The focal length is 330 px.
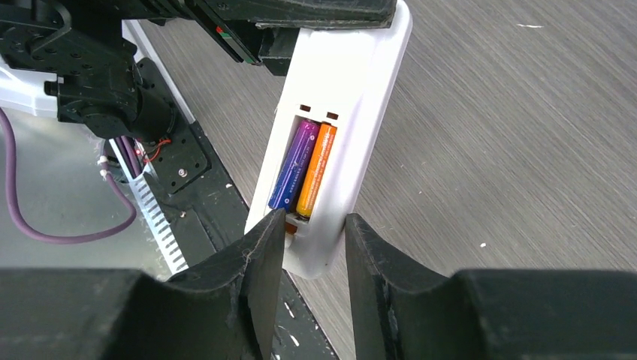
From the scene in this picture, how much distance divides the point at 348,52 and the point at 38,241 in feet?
1.804

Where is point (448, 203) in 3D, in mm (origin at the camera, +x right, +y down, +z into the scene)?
(134, 24, 340)

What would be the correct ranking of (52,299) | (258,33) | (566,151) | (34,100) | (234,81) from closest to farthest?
(52,299)
(258,33)
(34,100)
(566,151)
(234,81)

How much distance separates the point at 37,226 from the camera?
1.538 feet

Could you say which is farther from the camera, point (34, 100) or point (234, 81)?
point (234, 81)

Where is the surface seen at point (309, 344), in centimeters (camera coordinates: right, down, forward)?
(-1.2, 17.9, 35.3)

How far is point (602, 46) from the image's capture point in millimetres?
326

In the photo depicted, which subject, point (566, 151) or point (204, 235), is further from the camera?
point (204, 235)

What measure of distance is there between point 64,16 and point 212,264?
0.225 metres

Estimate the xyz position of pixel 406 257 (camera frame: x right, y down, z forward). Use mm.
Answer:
(24, 22, 91)

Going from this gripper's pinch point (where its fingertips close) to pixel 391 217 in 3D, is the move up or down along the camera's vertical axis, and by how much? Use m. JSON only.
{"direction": "down", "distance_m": 0.022}

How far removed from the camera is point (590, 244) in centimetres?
30.4

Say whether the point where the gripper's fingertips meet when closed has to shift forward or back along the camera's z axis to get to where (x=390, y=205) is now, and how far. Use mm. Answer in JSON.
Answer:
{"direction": "forward", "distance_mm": 205}

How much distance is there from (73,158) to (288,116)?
47.4 centimetres

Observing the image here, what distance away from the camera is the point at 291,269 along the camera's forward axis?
0.502 feet

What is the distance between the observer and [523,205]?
0.322 meters

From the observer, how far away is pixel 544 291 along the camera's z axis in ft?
0.109

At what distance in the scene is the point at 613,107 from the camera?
1.035 ft

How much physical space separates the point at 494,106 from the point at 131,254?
473 mm

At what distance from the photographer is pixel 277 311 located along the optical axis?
36.7 cm

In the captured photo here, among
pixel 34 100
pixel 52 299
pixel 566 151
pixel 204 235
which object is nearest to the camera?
pixel 52 299

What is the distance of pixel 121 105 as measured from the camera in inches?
12.70

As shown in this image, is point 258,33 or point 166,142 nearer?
point 258,33

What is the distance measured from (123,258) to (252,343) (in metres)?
0.429

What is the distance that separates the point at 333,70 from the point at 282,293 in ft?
0.959

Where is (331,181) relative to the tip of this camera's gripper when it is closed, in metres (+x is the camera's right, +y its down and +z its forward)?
(0.008, -0.017, -0.005)

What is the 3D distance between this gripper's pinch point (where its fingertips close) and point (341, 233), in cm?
1.5
